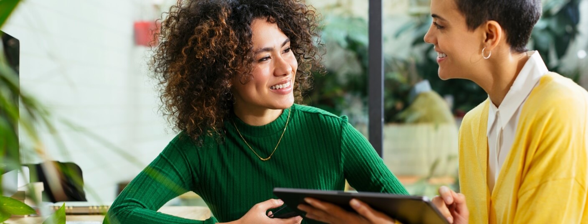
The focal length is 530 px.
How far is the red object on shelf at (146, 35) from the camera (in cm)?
309.2
